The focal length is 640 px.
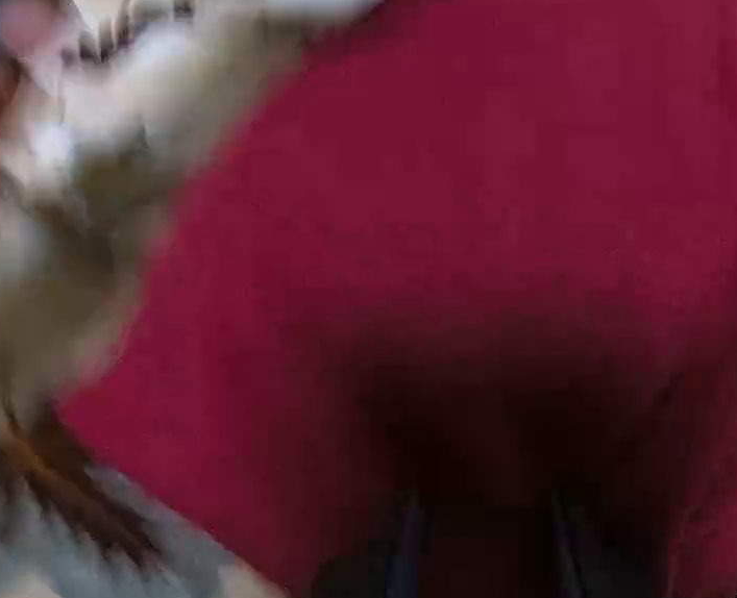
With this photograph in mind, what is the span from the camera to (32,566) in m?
0.183

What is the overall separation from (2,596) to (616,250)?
0.219m

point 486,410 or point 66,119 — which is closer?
point 486,410

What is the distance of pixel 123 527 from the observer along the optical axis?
18.2 centimetres

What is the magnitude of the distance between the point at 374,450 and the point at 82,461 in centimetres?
11.8

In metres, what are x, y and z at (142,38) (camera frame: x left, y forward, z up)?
(0.153, 0.383, 0.171)

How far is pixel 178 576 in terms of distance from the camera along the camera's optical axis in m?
0.167

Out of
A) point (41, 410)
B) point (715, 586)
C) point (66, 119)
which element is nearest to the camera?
point (715, 586)

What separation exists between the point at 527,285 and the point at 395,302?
0.030 meters

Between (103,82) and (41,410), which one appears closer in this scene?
(41,410)

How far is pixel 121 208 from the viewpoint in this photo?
271 millimetres

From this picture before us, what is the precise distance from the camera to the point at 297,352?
5.92 inches

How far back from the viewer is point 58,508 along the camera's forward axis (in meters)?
0.192

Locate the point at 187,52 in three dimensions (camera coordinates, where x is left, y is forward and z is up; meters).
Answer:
(0.110, 0.350, 0.144)

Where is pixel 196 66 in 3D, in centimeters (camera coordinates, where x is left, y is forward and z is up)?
(9.8, 33.4, 12.9)

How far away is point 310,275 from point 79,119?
0.855ft

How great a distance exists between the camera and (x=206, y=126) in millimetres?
290

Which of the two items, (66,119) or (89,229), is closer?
(89,229)

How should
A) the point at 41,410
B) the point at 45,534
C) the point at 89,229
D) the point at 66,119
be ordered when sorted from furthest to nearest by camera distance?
1. the point at 66,119
2. the point at 89,229
3. the point at 41,410
4. the point at 45,534

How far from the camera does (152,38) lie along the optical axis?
379mm

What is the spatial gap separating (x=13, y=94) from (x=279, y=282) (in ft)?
0.278

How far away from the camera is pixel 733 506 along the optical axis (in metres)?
0.115
